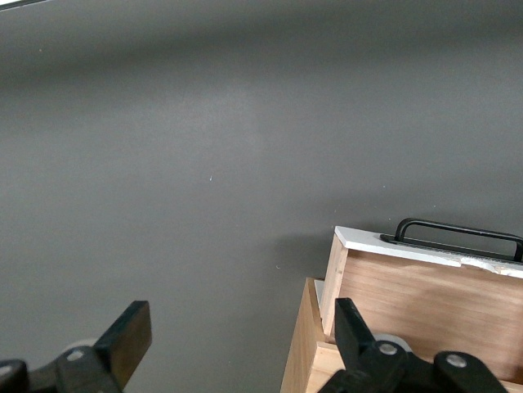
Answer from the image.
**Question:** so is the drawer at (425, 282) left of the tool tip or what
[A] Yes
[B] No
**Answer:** [B]

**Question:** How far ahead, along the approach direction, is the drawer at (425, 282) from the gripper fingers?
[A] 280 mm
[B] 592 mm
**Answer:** [A]

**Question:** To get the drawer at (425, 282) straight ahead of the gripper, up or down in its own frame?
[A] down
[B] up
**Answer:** [A]

